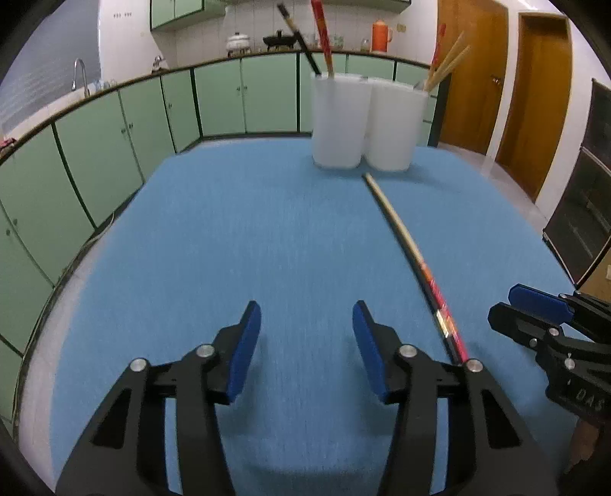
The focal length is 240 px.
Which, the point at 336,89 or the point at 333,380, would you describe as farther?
the point at 336,89

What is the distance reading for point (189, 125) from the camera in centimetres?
165.8

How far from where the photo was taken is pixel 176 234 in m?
0.206

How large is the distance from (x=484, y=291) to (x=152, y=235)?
322 millimetres

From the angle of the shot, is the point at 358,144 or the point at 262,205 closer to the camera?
the point at 262,205

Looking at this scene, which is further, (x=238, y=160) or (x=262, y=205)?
(x=238, y=160)

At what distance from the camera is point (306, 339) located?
0.450 ft

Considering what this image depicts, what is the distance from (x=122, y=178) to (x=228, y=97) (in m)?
1.135

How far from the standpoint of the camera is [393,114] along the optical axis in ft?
0.809

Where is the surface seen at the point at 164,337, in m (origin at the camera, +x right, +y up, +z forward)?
(-0.098, -0.060, 0.132)

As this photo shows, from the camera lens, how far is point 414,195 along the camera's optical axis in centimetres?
25.9

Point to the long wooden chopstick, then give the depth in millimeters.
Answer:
(445, 318), 139 millimeters

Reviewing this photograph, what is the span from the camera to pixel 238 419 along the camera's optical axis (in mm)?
99

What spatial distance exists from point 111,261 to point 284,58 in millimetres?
1897

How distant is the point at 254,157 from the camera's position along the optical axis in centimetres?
32.7

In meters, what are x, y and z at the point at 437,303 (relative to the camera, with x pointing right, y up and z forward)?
(0.094, -0.039, 0.149)

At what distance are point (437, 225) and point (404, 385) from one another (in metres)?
0.199

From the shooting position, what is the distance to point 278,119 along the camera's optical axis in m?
1.751
